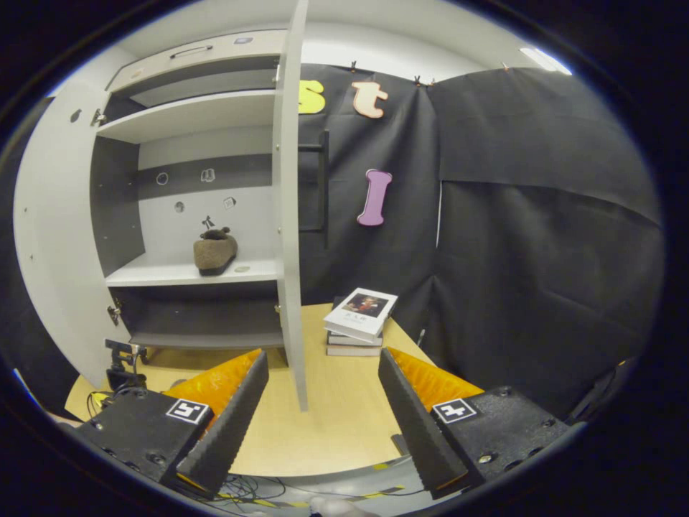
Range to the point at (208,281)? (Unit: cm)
42.5
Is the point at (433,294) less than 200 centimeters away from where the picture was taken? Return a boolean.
true
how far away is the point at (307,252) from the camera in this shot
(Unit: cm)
98.0
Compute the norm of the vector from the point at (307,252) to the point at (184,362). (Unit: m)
0.696
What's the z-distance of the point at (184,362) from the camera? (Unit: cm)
48.0
